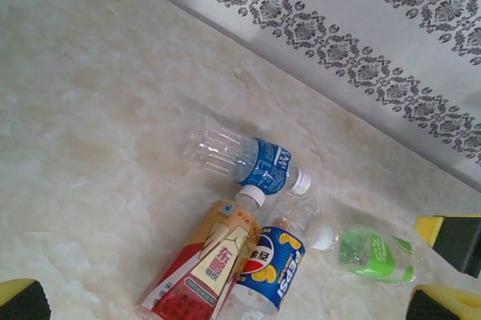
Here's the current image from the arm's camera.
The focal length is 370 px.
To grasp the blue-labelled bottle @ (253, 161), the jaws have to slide right.
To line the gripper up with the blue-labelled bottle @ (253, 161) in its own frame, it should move 3.1 cm right and 10.6 cm down.
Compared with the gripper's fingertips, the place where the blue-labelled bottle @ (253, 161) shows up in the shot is higher.
